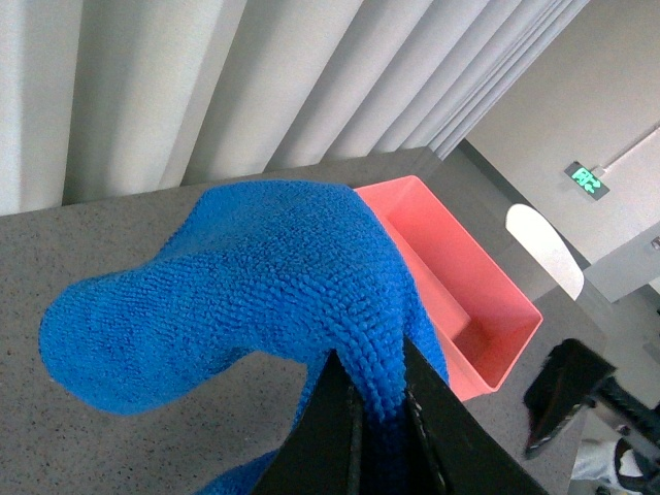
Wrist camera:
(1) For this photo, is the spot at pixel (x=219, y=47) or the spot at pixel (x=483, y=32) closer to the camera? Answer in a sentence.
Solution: The spot at pixel (x=219, y=47) is nearer.
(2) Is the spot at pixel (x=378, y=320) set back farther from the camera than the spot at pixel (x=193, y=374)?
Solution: No
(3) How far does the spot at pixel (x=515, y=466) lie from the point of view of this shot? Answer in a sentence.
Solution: It's roughly 6.0 centimetres from the lens.
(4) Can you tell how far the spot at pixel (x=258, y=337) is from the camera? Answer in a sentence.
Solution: It's about 9.3 centimetres away.
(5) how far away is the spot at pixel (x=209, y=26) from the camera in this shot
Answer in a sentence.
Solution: It's about 38.6 centimetres away.
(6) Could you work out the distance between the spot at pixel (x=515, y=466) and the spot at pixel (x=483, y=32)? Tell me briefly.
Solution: Approximately 95.9 centimetres.
